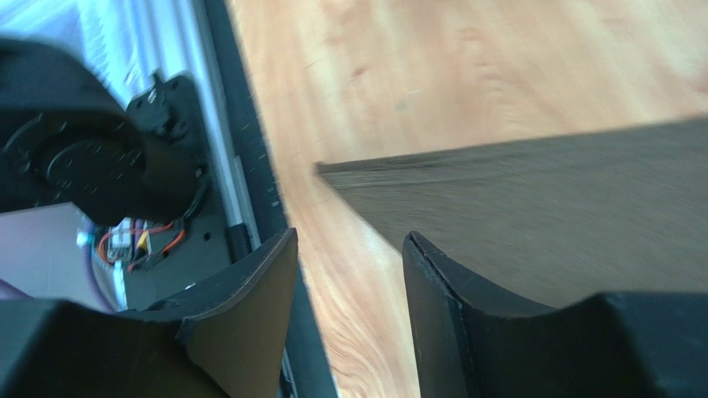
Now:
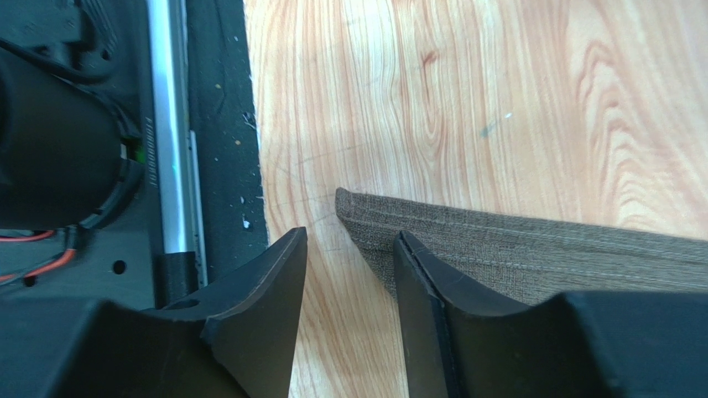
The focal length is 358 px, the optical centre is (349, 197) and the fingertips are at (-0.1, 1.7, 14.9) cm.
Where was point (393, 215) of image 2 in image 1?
[353, 171]
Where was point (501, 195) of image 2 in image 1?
[421, 141]
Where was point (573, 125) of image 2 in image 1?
[458, 85]
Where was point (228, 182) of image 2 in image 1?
[261, 182]
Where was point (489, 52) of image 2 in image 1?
[397, 56]
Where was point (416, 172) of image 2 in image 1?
[364, 142]
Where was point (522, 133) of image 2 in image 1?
[428, 100]
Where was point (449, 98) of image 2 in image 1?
[376, 92]
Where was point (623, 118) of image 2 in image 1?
[492, 71]
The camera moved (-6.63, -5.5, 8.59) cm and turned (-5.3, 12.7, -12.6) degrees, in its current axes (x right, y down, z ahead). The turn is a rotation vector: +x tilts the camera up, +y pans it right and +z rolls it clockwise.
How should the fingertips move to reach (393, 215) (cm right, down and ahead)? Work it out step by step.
In image 1: (353, 171)
Lens distortion: small
With the camera's turn undone = (353, 171) rotated by (5.3, -12.7, 12.6) degrees = (282, 129)
Shift in x = 282 − 393 = -111 px
Pixels from centre = 282 − 349 = -67 px
Depth = (focal length × move right − pixels from centre × move ahead) / shift = (358 × (-6.63) − (-67) × 8.59) / (-111) = (-2373.54 − (-575.53)) / (-111) = -1798.01 / (-111) = 16.2 cm
Right of the camera = (x − centre x) × depth / focal length = (393 − 349) × 16.2 / 358 = 2.0 cm
Down from the camera = (y − centre y) × depth / focal length = (215 − 197) × 16.2 / 358 = 0.8 cm
Offset = (right, down, depth) − fingertips = (2.0, 0.8, 16.2) − (-0.1, 1.7, 14.9) = (2.1, -0.9, 1.3) cm
Is that point where the fingertips would close? maybe
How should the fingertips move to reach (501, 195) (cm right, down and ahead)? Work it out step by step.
In image 1: (421, 141)
Lens distortion: small
With the camera's turn undone = (421, 141) rotated by (5.3, -12.7, 12.6) degrees = (356, 117)
Shift in x = 356 − 501 = -145 px
Pixels from centre = 356 − 349 = 7 px
Depth = (focal length × move right − pixels from centre × move ahead) / shift = (358 × (-6.63) − 7 × 8.59) / (-145) = (-2373.54 − 60.13) / (-145) = -2433.67 / (-145) = 16.8 cm
Right of the camera = (x − centre x) × depth / focal length = (501 − 349) × 16.8 / 358 = 7.1 cm
Down from the camera = (y − centre y) × depth / focal length = (195 − 197) × 16.8 / 358 = -0.1 cm
Offset = (right, down, depth) − fingertips = (7.1, -0.1, 16.8) − (-0.1, 1.7, 14.9) = (7.2, -1.8, 1.9) cm
Is that point where the fingertips would close? no
